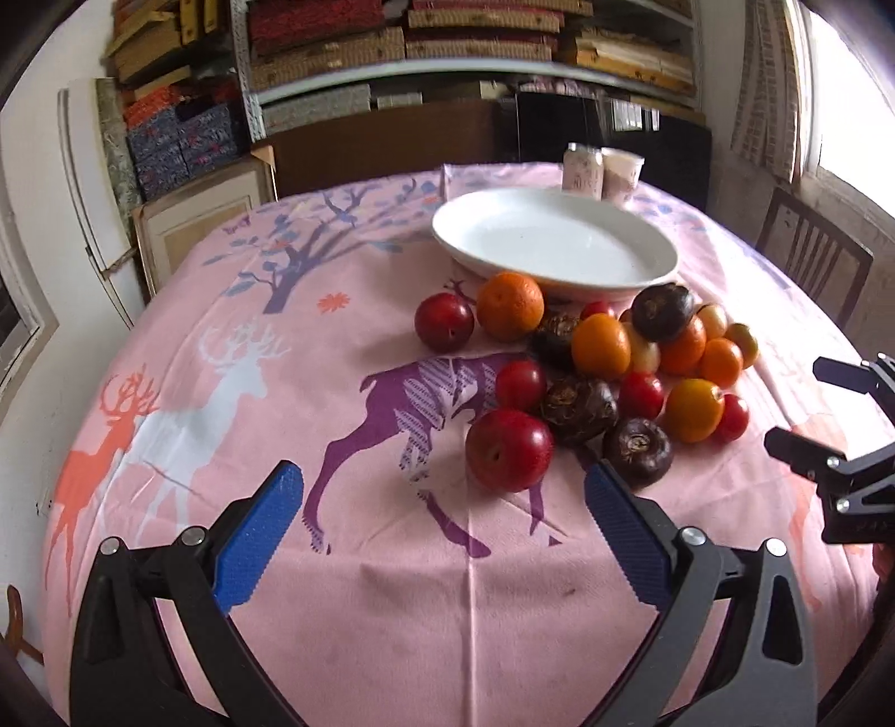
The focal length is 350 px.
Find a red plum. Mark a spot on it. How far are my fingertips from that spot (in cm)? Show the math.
Where the fingertips would meet: pixel (442, 458), depth: about 13.1 cm
Red plum: pixel (509, 450), depth: about 14.6 cm
Forward = object depth - fingertip depth = 14.6 - 13.1 = 1.5 cm
Right of the fingertips: about 2.9 cm
Down from the fingertips: about 0.1 cm
Distance = sqrt(forward^2 + right^2 + down^2) = sqrt(1.5^2 + 2.9^2 + 0.1^2) = 3.3 cm
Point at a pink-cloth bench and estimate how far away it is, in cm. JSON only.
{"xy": [347, 586], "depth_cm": 13.1}
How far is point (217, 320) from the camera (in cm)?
29.0
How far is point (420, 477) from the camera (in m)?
0.17
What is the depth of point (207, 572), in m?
0.05
